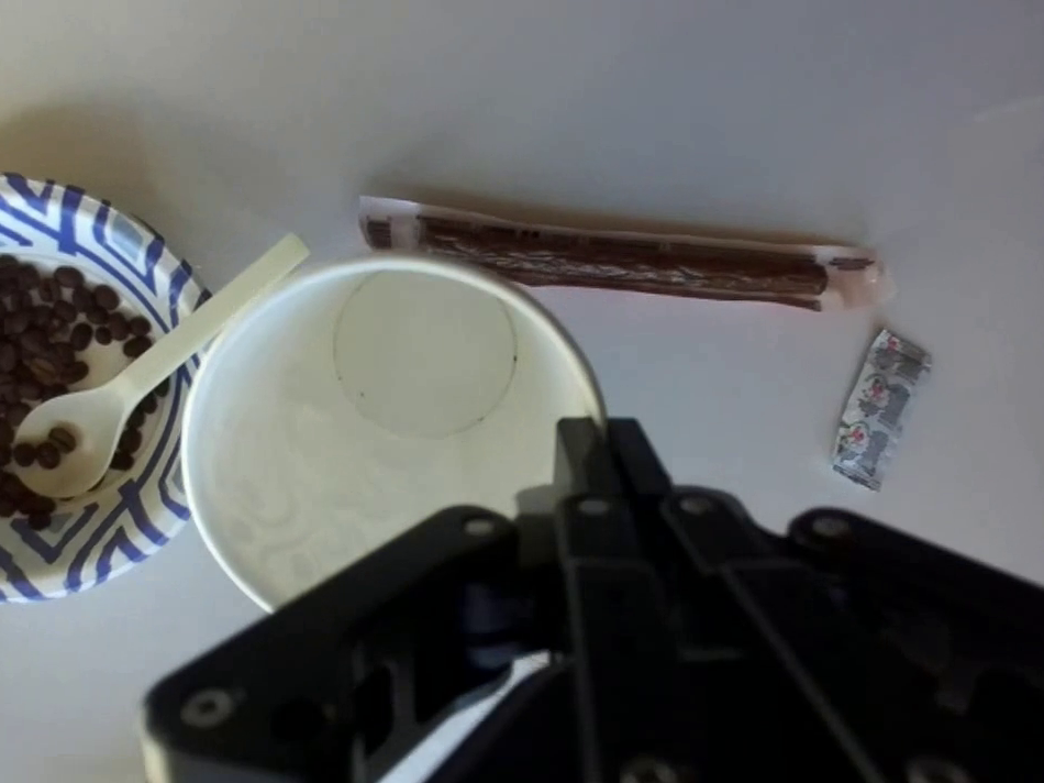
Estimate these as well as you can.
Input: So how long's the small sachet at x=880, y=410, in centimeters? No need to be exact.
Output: 8 centimetres
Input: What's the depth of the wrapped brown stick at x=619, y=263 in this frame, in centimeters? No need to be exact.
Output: 36 centimetres
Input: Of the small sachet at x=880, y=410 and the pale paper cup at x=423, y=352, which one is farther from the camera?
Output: the small sachet
